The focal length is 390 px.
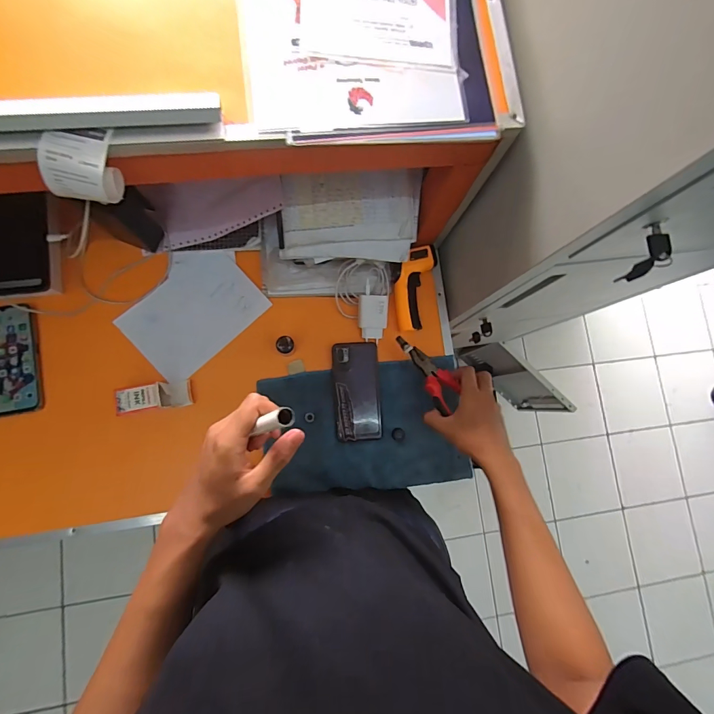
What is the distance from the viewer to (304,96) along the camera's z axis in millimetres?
382

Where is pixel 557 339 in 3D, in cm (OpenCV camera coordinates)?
(80.1, -6.9, 154.0)

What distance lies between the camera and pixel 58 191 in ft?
1.210

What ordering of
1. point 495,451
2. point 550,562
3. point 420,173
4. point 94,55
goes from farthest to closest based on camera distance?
point 94,55 > point 420,173 > point 495,451 > point 550,562

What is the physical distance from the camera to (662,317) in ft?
5.508

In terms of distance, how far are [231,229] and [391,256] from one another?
26.5 cm

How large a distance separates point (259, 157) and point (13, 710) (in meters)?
1.858

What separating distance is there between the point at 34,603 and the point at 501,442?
164.9 cm

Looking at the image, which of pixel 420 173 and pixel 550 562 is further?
pixel 420 173

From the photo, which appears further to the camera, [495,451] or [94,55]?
[94,55]

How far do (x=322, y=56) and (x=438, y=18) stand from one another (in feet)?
0.438

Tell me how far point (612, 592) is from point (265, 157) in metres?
1.873

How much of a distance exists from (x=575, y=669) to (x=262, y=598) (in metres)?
0.323

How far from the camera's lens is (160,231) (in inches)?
25.19

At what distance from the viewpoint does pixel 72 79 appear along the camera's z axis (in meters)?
0.879

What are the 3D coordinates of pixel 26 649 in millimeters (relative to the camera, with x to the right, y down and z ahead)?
(-1084, 957, 1262)

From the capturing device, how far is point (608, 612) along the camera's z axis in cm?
151.7

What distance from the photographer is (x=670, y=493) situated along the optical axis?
5.318 ft

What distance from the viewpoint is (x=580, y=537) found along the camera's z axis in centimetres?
150.9

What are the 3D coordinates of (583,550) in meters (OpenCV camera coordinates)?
(0.882, 0.755, 1.502)

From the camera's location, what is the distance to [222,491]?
0.346 meters

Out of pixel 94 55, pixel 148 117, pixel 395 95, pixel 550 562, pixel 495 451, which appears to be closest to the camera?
pixel 148 117

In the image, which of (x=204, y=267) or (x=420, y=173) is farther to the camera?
(x=204, y=267)
